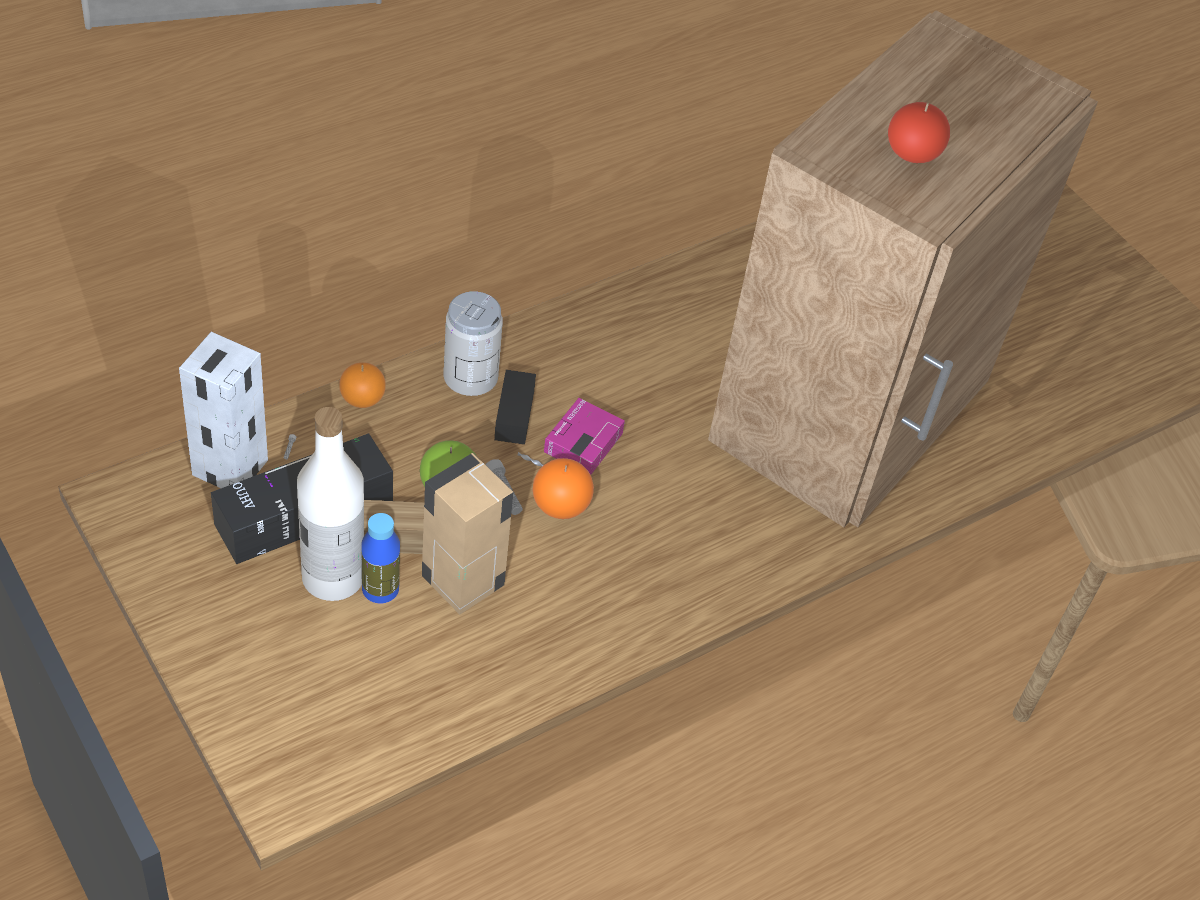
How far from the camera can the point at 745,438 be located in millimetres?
2378

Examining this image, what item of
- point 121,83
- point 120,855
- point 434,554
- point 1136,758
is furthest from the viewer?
point 121,83

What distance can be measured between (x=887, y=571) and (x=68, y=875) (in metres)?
1.43

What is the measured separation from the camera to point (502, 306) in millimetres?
3471

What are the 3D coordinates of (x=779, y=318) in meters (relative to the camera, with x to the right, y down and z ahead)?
(0.217, -0.159, 2.197)

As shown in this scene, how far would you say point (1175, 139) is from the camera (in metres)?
3.98

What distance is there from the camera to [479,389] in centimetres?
242.6

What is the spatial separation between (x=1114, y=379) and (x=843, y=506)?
510 millimetres

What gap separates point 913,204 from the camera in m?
2.01

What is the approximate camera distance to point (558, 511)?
2.28 metres

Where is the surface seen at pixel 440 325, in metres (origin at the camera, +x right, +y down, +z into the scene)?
(-0.300, -0.234, 3.425)

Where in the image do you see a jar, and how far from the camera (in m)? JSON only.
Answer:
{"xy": [472, 343], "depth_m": 2.353}

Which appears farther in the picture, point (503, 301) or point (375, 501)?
point (503, 301)

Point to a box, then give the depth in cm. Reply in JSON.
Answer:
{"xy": [224, 411], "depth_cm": 217.5}

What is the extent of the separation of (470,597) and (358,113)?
1835 millimetres

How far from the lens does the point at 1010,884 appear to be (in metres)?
2.80

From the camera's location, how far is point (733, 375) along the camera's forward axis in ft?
7.60

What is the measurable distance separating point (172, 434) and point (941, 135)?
166.9 cm

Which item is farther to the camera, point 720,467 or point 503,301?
point 503,301
